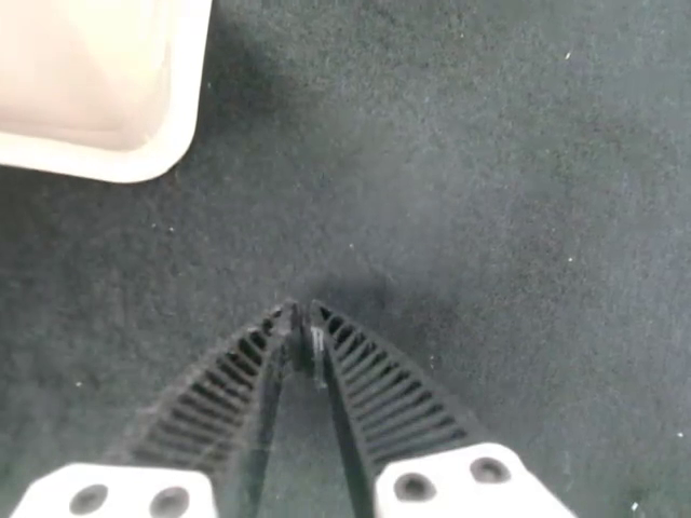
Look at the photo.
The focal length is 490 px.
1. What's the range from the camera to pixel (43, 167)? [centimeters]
12.2 centimeters.
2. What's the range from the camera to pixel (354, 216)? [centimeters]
14.7 centimeters.
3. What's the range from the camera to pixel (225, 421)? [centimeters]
8.7 centimeters.
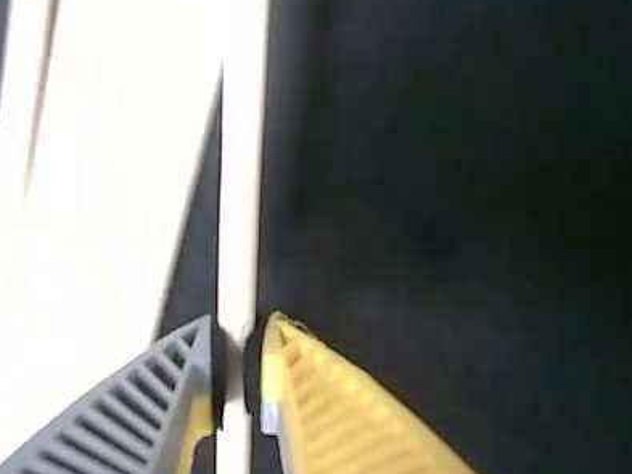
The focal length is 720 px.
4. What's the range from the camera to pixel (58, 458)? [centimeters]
9.6 centimeters.
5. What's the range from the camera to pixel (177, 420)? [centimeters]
10.9 centimeters.
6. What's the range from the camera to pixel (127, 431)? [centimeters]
10.4 centimeters.
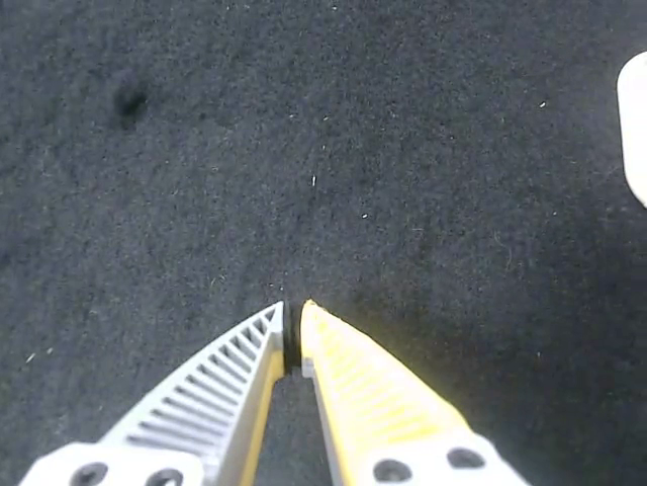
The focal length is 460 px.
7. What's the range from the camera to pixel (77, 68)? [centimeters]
20.4 centimeters.
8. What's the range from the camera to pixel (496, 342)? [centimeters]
16.6 centimeters.
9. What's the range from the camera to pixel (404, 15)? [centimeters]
20.6 centimeters.
